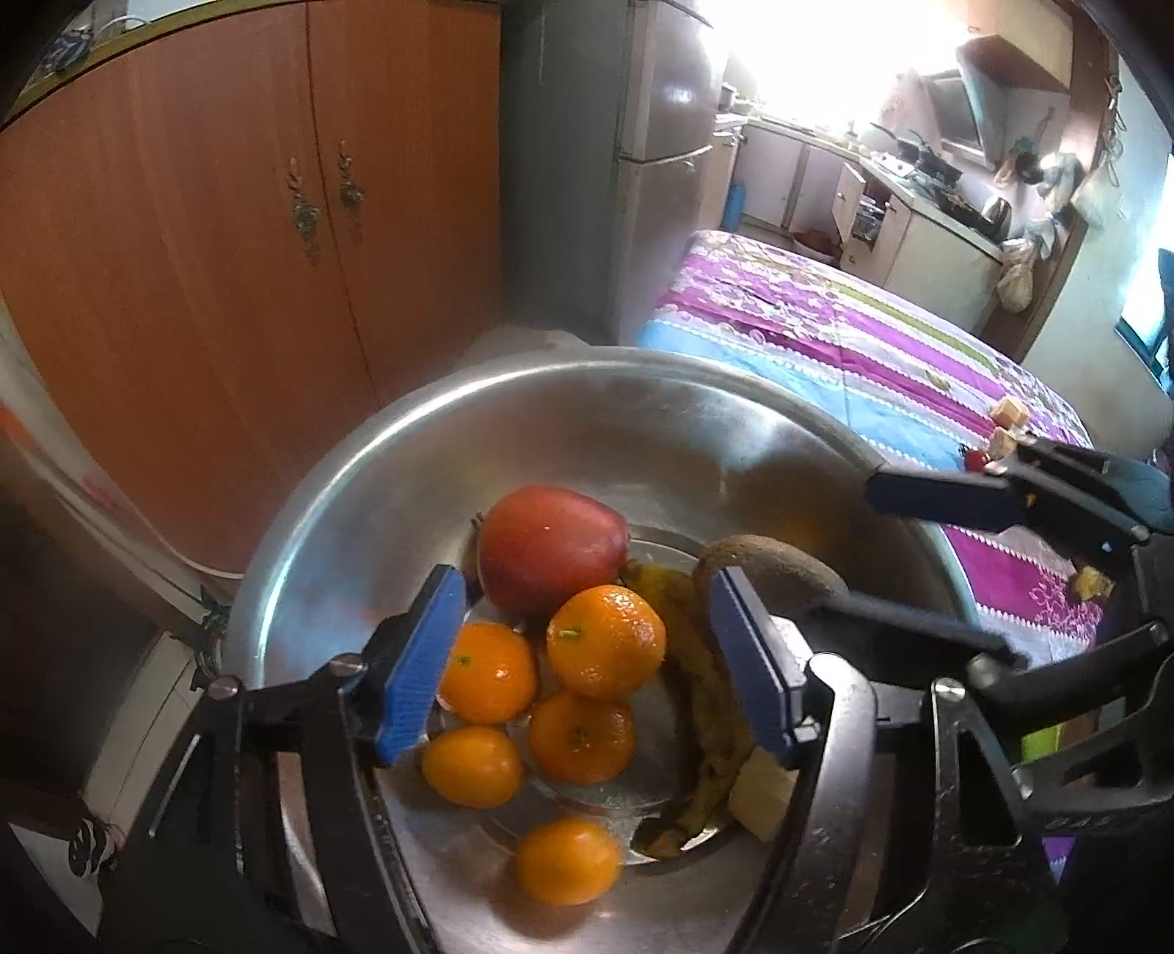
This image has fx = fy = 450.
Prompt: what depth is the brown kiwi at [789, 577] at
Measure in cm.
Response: Roughly 15.8 cm from the viewpoint.

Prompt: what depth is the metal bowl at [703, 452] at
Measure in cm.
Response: Roughly 22.6 cm from the viewpoint.

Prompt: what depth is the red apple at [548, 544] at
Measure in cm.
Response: Roughly 17.4 cm from the viewpoint.

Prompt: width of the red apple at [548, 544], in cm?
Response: It's about 6.1 cm across.

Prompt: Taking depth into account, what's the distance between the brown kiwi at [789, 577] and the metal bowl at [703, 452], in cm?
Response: Somewhere around 8.7 cm.

